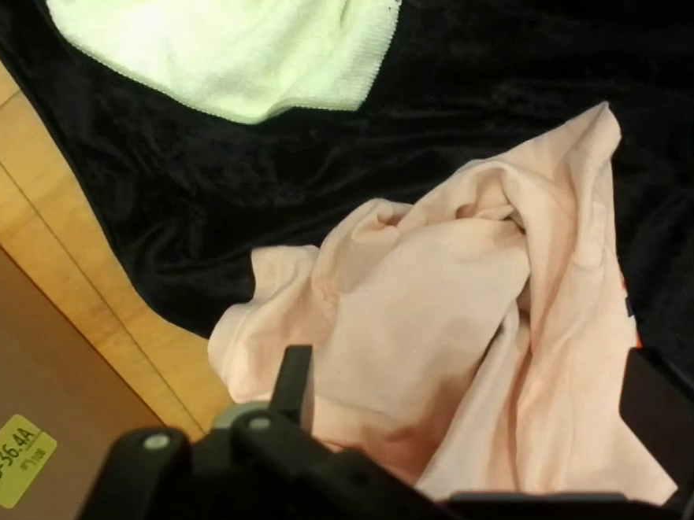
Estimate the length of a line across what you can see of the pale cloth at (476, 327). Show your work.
Real size: about 22.1 cm
Endpoints: (214, 368), (625, 304)
Size in pixels = sqrt((625 - 214)^2 + (368 - 304)^2) = 416 px
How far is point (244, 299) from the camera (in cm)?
34.6
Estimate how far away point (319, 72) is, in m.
0.303
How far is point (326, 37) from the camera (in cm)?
30.8
